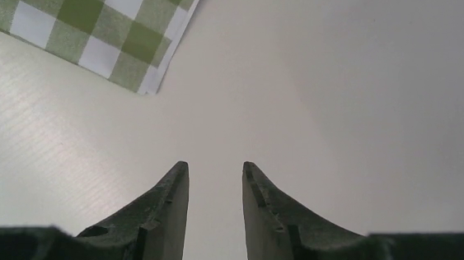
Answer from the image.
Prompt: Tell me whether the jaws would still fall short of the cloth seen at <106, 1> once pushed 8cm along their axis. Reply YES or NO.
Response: YES

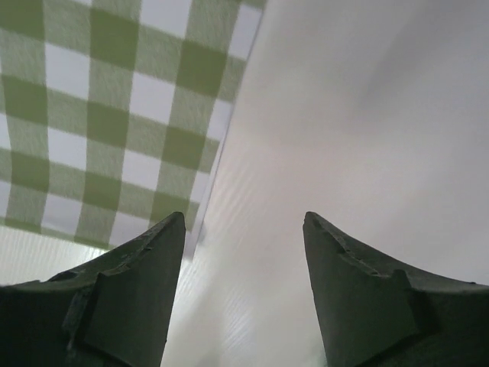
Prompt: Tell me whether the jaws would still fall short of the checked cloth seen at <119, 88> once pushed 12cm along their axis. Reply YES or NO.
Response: NO

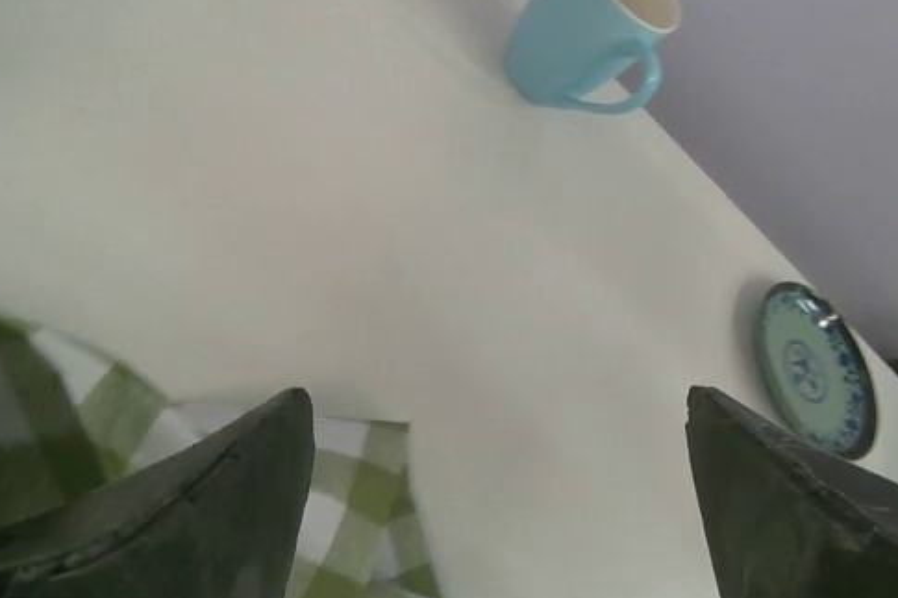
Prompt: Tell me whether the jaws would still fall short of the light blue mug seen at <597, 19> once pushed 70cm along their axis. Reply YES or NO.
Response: NO

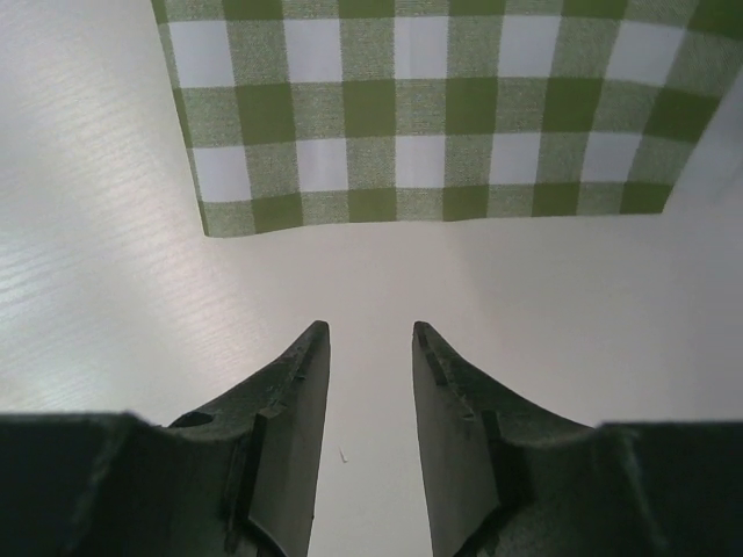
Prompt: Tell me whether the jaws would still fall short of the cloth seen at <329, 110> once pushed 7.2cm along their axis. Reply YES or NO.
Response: YES

